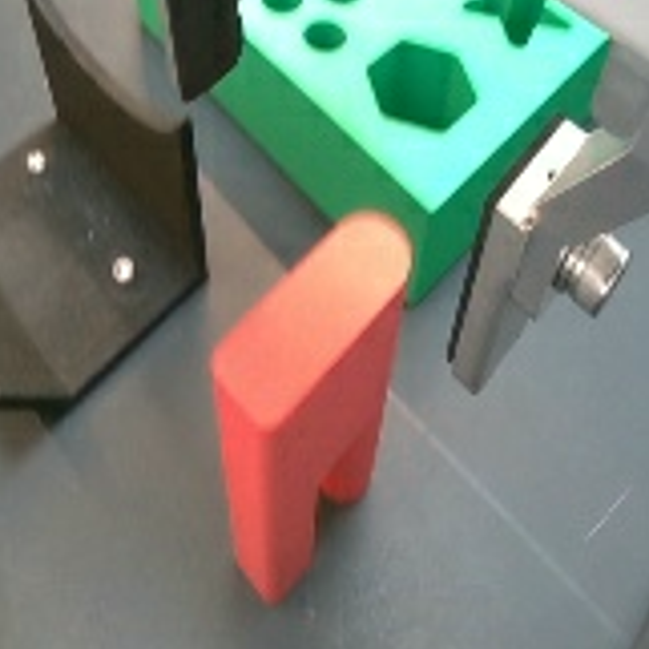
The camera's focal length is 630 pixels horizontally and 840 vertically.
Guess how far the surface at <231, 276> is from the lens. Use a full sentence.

The distance between the lens and the surface at <231, 276> is 303 millimeters.

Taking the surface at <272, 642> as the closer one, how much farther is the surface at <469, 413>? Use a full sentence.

From the viewpoint, the surface at <469, 413> is farther than the surface at <272, 642> by approximately 47 millimeters.

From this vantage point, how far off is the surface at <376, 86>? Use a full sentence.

Along the camera's viewing axis, the surface at <376, 86> is 315 millimeters out.

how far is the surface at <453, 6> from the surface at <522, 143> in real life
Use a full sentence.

The actual distance between the surface at <522, 143> and the surface at <453, 6> is close to 71 millimeters.

